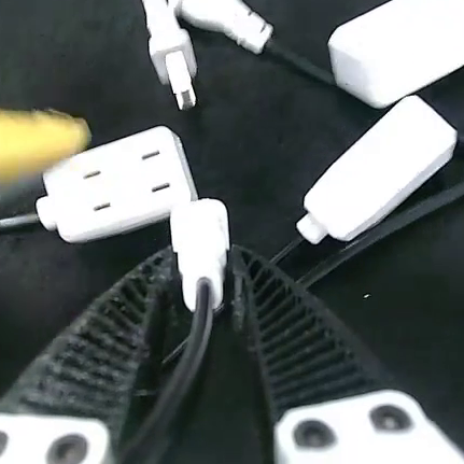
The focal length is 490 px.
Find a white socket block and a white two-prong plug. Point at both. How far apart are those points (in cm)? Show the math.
White socket block: at (113, 187), depth: about 16.8 cm
White two-prong plug: at (201, 237), depth: about 12.8 cm
Difference in the image plane: about 3.6 cm
Depth difference = 16.8 - 12.8 = 4.0 cm
Straight-line distance = sqrt(difference in the image plane^2 + depth difference^2) = sqrt(3.6^2 + 4.0^2) = 5.4 cm
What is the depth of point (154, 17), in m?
0.179
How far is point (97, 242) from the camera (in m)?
0.187
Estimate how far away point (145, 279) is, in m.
0.116
